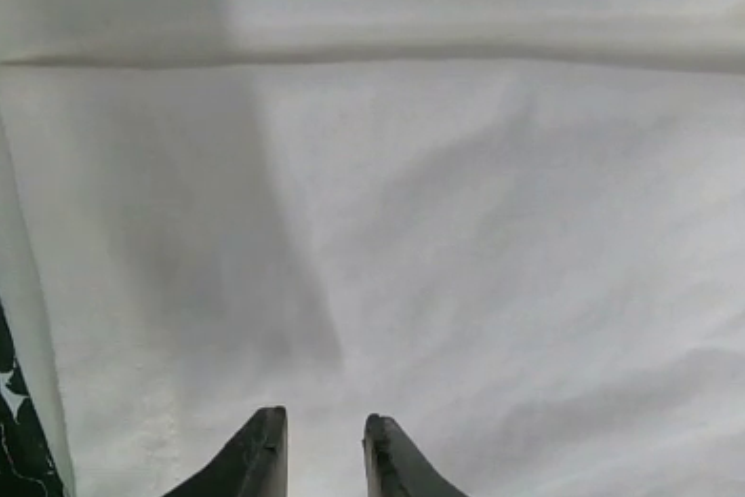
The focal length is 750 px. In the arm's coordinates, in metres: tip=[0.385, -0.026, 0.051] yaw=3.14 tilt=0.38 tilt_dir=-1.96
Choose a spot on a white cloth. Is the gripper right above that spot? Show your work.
White cloth: at (635, 296)
Going straight down, the gripper lands at: (306, 340)
Gap right in the picture ≈ 0.084 m
Gap up in the picture ≈ 0.007 m
Picture right, in the arm's axes = (cos(yaw), sin(yaw)) = (cos(3.14), sin(3.14)) = (-1.000, 0.002)
Picture up, in the arm's axes = (-sin(yaw), cos(yaw)) = (-0.002, -1.000)
Move = gap right · picture right + gap up · picture up = 0.084 · (-1.000, 0.002) + 0.007 · (-0.002, -1.000) = (-0.084, -0.007) m
Goal = tip + move = (0.385, -0.026) + (-0.084, -0.007) = (0.301, -0.033) m
Length of the move = √((-0.084)² + (-0.007)²) = 0.084 m
Lined up (within 0.02 m)? 0.084 ≥ 0.02, so no
